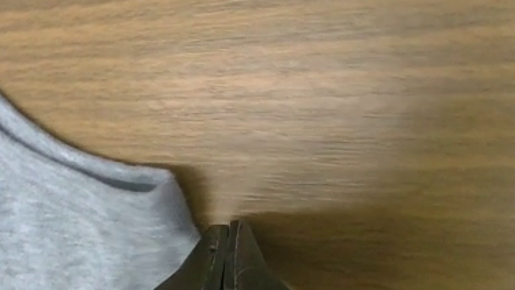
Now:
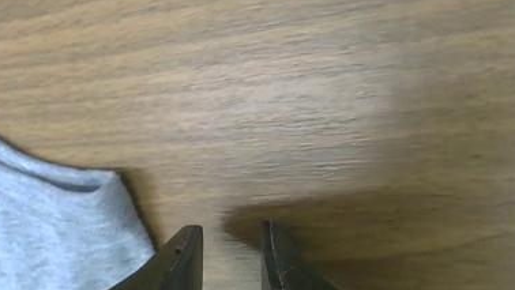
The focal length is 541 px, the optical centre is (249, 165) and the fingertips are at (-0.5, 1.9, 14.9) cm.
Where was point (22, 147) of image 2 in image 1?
[67, 140]
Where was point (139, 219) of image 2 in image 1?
[193, 223]
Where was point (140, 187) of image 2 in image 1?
[194, 188]
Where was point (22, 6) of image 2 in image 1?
out of view
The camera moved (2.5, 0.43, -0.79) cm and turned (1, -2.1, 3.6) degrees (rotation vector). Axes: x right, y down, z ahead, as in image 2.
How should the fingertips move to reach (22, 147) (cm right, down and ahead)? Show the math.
Same point in image 1: (67, 140)
Lens distortion: small
With the camera's turn undone = (67, 140) rotated by (-1, 2.1, -3.6) degrees = (88, 160)
Shift in x = 88 - 22 = 66 px
Pixels from centre = 88 - 249 = -161 px
Depth = (focal length × move right - pixels from centre × move ahead) / shift = (541 × 2.5 - (-161) × (-0.79)) / 66 = (1352.5 - 127.19) / 66 = 1225.31 / 66 = 18.6 cm
Right of the camera = (x - centre x) × depth / focal length = (22 - 249) × 18.6 / 541 = -7.8 cm
Down from the camera = (y - centre y) × depth / focal length = (147 - 165) × 18.6 / 541 = -0.6 cm
From the fingertips = (right, down, depth) - fingertips = (-7.8, -0.6, 18.6) - (-0.5, 1.9, 14.9) = (-7.3, -2.5, 3.7) cm
Between the fingers? no
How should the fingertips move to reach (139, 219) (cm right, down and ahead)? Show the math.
Same point in image 1: (193, 223)
Lens distortion: small
With the camera's turn undone = (193, 223) rotated by (-1, 2.1, -3.6) degrees = (217, 235)
Shift in x = 217 - 139 = 78 px
Pixels from centre = 217 - 249 = -32 px
Depth = (focal length × move right - pixels from centre × move ahead) / shift = (541 × 2.5 - (-32) × (-0.79)) / 78 = (1352.5 - 25.28) / 78 = 1327.22 / 78 = 17.0 cm
Right of the camera = (x - centre x) × depth / focal length = (139 - 249) × 17.0 / 541 = -3.5 cm
Down from the camera = (y - centre y) × depth / focal length = (219 - 165) × 17.0 / 541 = 1.7 cm
From the fingertips = (right, down, depth) - fingertips = (-3.5, 1.7, 17.0) - (-0.5, 1.9, 14.9) = (-3.0, -0.2, 2.1) cm
Between the fingers? maybe
